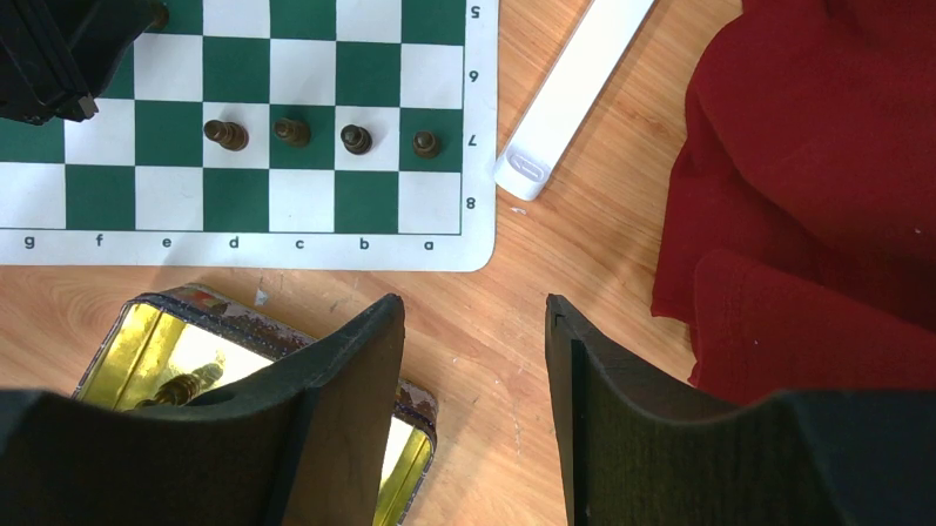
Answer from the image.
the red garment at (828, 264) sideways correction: right 17 centimetres
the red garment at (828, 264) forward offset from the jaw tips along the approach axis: 7 centimetres
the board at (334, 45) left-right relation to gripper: left
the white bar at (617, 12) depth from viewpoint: 28 centimetres
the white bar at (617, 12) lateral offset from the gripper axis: right 7 centimetres
